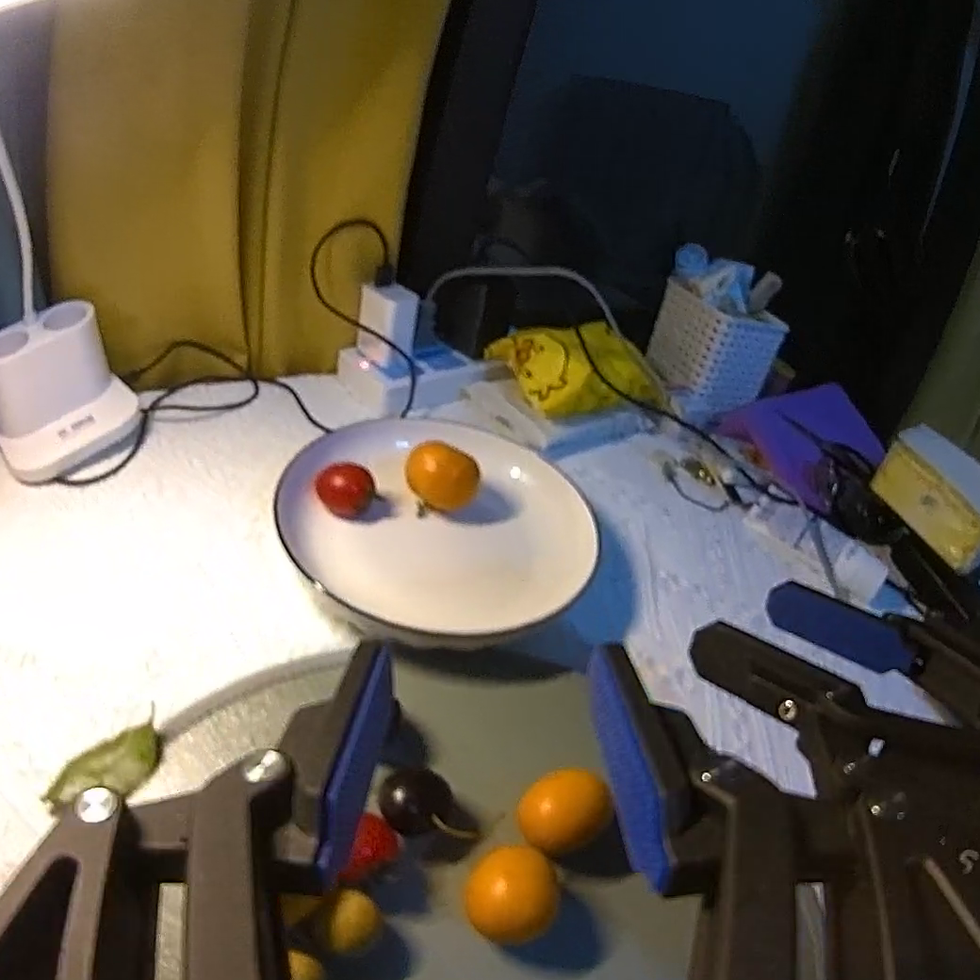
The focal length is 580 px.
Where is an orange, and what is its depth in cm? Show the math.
Position in the image: (440, 475)
Edges: (406, 459), (476, 496)
Apparent span = sqrt((476 - 406)^2 + (496 - 459)^2) = 79 px
Physical span ≈ 4.5 cm
Distance = focal length * physical span / apparent span = 580 * 4.5 / 79 = 33.0 cm
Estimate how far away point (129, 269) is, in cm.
31.6
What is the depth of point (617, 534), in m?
0.371
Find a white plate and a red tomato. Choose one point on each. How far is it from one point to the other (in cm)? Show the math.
White plate: at (490, 585), depth ≈ 30.5 cm
Red tomato: at (345, 489), depth ≈ 30.9 cm
Gap in the image plane ≈ 9.4 cm
Depth gap = 30.9 - 30.5 = 0.4 cm
Straight-line distance = sqrt(gap in the image plane^2 + depth gap^2) = sqrt(9.4^2 + 0.4^2) = 9.4 cm
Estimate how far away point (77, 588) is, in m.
0.239
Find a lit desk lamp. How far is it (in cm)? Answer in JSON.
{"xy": [57, 408], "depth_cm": 30.3}
